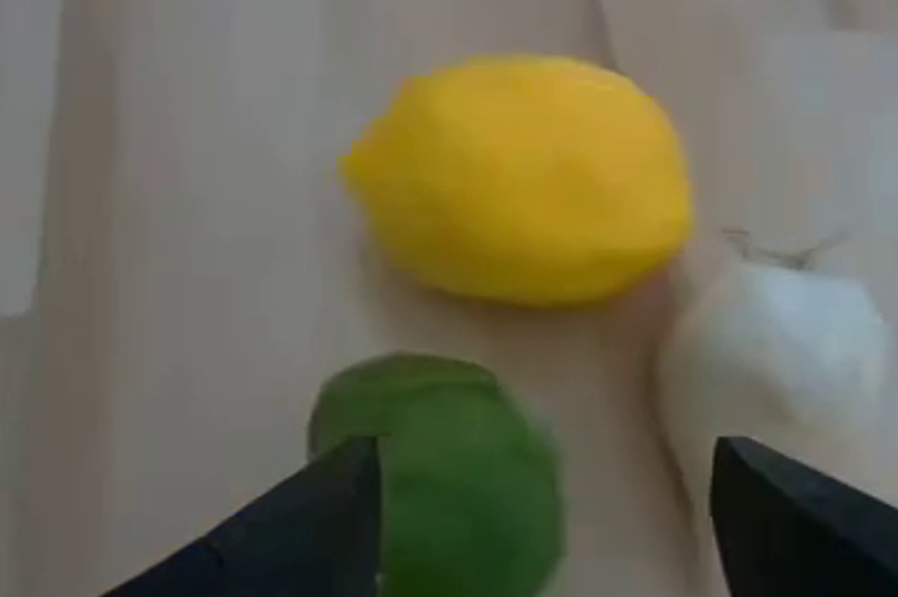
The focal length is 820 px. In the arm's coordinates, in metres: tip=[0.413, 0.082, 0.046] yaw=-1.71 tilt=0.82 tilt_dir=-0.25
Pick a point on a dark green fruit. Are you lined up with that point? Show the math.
Dark green fruit: pixel (450, 505)
Where the gripper would land if it went straight down: (526, 516)
Offset right in the image ≈ -0.012 m
Offset up in the image ≈ 0.000 m
Image right, in the arm's axes = (cos(yaw), sin(yaw)) = (cos(-1.71), sin(-1.71)) = (-0.139, -0.990)
Image up, in the arm's axes = (-sin(yaw), cos(yaw)) = (0.990, -0.139)
Move = offset right × image right + offset up × image up = -0.012 × (-0.139, -0.990) + 0.000 × (0.990, -0.139) = (0.002, 0.012) m
New position = tip + move = (0.413, 0.082) + (0.002, 0.012) = (0.415, 0.094) m
Length of the move = √(0.002² + 0.012²) = 0.012 m
Lined up (within 0.02 m)? 0.012 < 0.02, so yes
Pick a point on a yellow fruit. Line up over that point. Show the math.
Yellow fruit: pixel (522, 176)
Where the gripper would land if it went straight down: (526, 516)
Offset right in the image ≈ -0.001 m
Offset up in the image ≈ 0.057 m
Image right, in the arm's axes = (cos(yaw), sin(yaw)) = (cos(-1.71), sin(-1.71)) = (-0.139, -0.990)
Image up, in the arm's axes = (-sin(yaw), cos(yaw)) = (0.990, -0.139)
Move = offset right × image right + offset up × image up = -0.001 × (-0.139, -0.990) + 0.057 × (0.990, -0.139) = (0.057, -0.007) m
New position = tip + move = (0.413, 0.082) + (0.057, -0.007) = (0.470, 0.075) m
Length of the move = √(0.057² + (-0.007)²) = 0.057 m
Lined up already (within 0.02 m)? 0.057 ≥ 0.02, so no
